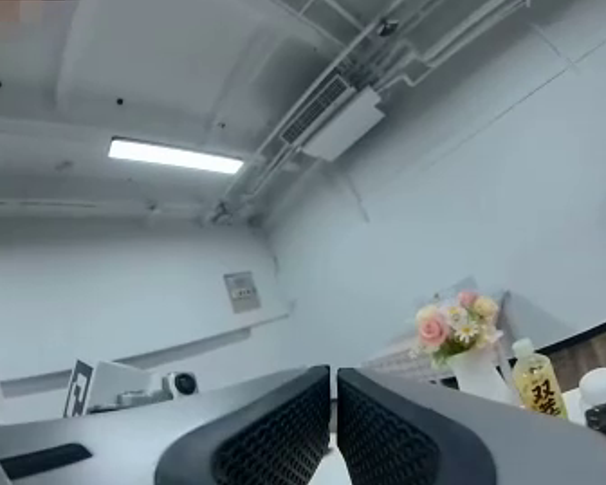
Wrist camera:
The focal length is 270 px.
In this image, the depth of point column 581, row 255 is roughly 152 centimeters.
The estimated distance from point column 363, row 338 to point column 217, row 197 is 240 centimeters.
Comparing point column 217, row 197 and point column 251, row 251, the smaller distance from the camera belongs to point column 217, row 197.
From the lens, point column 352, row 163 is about 305 centimeters away.
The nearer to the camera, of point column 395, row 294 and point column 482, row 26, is point column 482, row 26.
